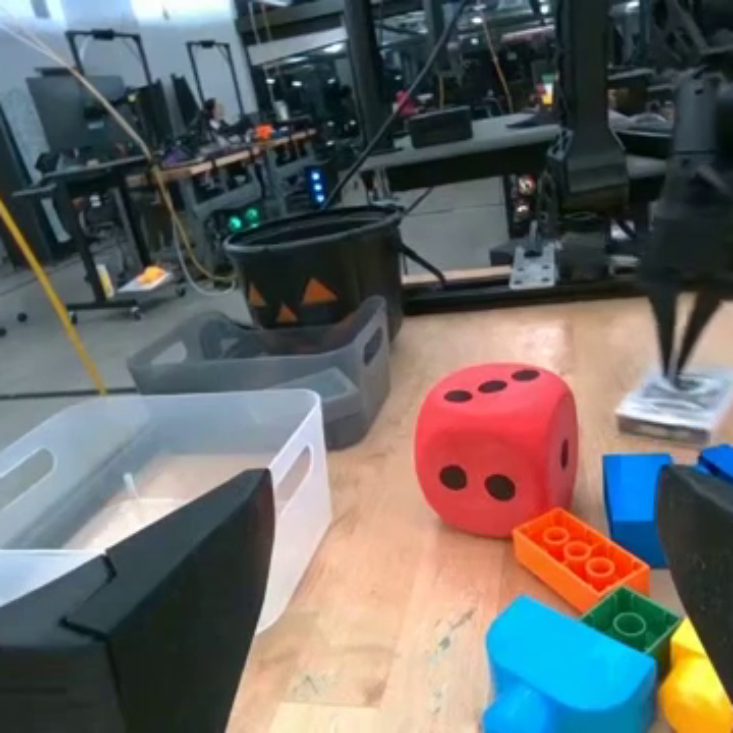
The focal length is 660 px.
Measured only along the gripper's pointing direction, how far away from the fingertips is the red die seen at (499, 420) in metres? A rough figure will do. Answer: Estimated 0.23 meters.
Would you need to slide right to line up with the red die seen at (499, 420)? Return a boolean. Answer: True
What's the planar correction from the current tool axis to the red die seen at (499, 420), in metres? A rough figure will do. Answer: Move the gripper 0.04 meters to the right and 0.09 meters down.
